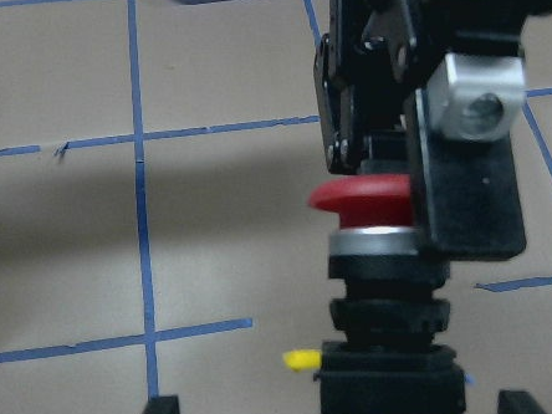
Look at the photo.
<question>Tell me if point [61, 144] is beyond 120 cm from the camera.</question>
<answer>no</answer>
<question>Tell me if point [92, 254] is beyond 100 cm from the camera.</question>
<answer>no</answer>
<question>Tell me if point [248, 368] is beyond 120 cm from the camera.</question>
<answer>no</answer>
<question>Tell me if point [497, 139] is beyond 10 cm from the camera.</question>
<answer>yes</answer>
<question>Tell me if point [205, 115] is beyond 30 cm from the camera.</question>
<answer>yes</answer>
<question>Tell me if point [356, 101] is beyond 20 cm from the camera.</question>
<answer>yes</answer>
